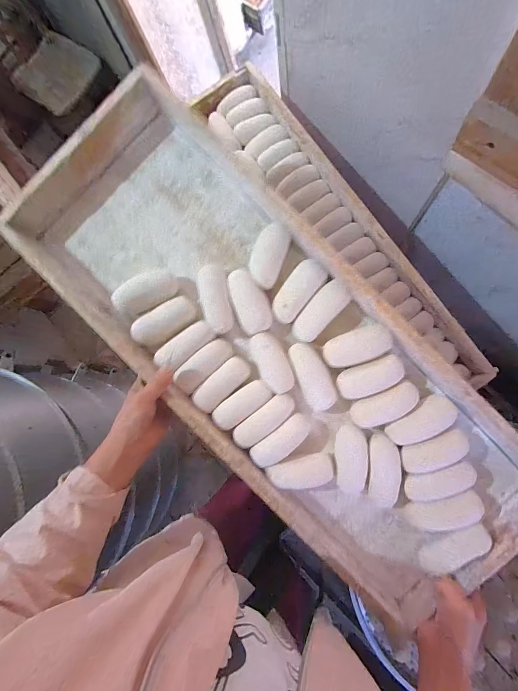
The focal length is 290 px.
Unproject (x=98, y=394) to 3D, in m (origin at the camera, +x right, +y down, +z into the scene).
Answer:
(-0.511, 0.166, 0.975)

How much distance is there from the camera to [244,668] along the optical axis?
0.224 meters

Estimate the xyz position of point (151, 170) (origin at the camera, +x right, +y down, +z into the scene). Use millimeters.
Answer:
(-157, -260, 467)

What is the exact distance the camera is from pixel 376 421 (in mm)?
387

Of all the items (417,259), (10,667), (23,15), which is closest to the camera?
(10,667)

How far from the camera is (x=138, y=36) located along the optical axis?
3.393ft

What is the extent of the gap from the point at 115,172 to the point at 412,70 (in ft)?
1.577

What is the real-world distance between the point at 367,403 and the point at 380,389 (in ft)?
0.086

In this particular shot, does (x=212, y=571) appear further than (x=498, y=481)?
No

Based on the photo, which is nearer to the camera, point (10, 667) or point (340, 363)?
point (10, 667)

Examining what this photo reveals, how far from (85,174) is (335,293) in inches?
15.75

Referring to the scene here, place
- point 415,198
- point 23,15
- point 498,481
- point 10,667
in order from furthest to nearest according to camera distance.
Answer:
1. point 23,15
2. point 415,198
3. point 498,481
4. point 10,667

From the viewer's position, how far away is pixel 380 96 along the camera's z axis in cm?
51.2

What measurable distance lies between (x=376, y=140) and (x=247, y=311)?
0.461m

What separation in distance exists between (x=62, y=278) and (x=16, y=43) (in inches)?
59.22

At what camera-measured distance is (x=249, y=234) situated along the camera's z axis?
0.443 metres

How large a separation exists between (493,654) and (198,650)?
94.4 centimetres

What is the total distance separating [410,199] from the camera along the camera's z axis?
2.044 ft

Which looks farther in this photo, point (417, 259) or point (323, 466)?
point (417, 259)

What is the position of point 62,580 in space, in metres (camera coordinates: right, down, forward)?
(-0.201, 0.245, 0.302)

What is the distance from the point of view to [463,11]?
0.378 m

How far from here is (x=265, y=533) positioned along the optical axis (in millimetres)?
709

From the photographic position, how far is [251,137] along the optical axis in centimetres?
66.1
